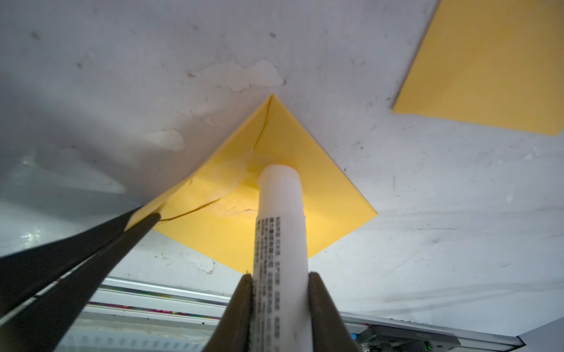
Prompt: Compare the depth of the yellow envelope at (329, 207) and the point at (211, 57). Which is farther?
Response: yellow envelope at (329, 207)

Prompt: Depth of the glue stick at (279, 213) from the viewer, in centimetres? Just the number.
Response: 9.0

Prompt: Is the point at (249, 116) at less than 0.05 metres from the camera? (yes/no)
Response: no

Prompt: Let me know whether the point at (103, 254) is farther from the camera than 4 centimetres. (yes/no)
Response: yes

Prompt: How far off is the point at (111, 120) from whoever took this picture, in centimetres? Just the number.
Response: 8.8

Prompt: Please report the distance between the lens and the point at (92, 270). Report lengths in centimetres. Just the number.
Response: 7.8

